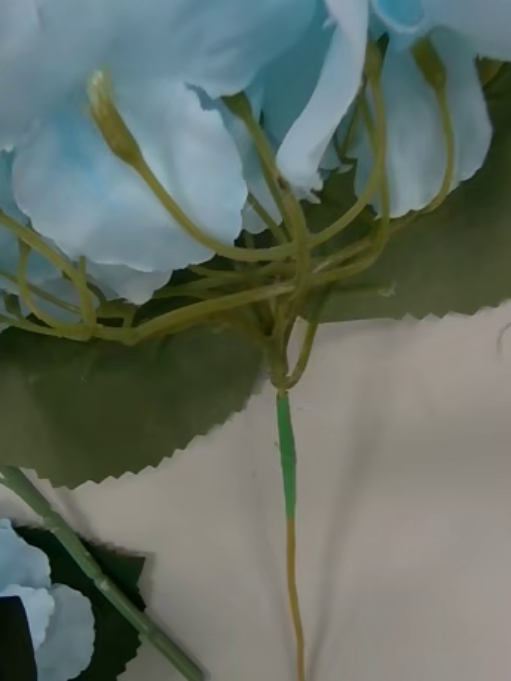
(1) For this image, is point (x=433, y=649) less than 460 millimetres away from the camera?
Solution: Yes.
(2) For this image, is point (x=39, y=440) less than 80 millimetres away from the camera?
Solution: No.
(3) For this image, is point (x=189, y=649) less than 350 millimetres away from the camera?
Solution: Yes.
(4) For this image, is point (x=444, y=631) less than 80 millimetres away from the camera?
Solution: No.
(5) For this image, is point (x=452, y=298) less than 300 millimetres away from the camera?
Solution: Yes.
